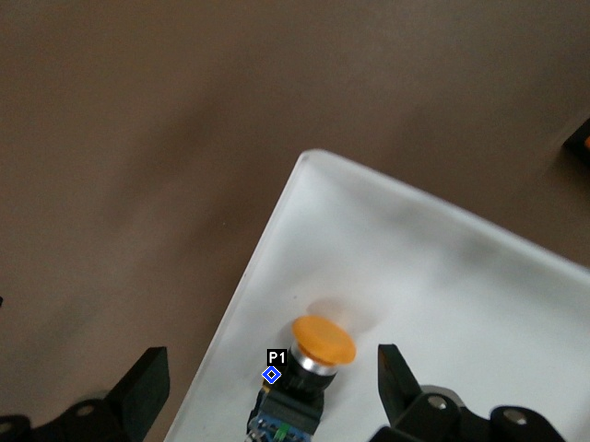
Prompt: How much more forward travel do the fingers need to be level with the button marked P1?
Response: about 2.9 inches

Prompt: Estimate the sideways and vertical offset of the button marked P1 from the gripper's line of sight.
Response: 0.2 inches to the left / 2.1 inches down

